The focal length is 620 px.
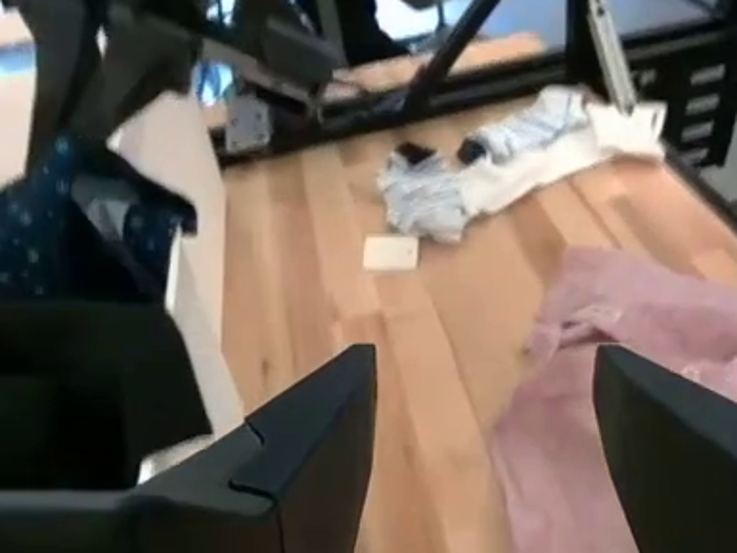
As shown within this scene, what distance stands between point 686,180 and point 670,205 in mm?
44

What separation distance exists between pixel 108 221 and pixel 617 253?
1.288ft

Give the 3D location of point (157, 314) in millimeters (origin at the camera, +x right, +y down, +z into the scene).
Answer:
(-75, 14, 231)

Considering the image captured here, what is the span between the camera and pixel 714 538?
0.066 meters

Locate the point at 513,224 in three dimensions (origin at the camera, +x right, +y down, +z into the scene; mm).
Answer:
(140, -49, 582)

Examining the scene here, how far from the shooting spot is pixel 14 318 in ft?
0.785

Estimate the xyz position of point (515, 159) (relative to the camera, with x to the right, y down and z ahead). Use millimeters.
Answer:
(157, -123, 641)

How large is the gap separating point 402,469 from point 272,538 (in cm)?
37.9

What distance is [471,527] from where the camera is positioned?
0.381 meters

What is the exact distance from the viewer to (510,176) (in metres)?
0.621

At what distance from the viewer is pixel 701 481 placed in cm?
6.8

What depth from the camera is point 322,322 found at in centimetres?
53.5

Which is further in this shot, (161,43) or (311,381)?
(161,43)

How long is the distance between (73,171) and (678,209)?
1.653 ft

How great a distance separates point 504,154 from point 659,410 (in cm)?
59.9

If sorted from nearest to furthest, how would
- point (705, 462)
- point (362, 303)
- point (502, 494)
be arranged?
point (705, 462) < point (502, 494) < point (362, 303)

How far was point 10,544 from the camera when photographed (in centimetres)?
3.8

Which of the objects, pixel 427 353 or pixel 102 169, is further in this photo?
pixel 427 353

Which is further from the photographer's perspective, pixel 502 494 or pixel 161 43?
pixel 502 494

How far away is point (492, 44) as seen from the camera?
2.796ft

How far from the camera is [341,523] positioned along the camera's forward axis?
8.2 cm

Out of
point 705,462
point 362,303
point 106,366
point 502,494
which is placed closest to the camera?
point 705,462

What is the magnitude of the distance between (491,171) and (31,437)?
506 millimetres
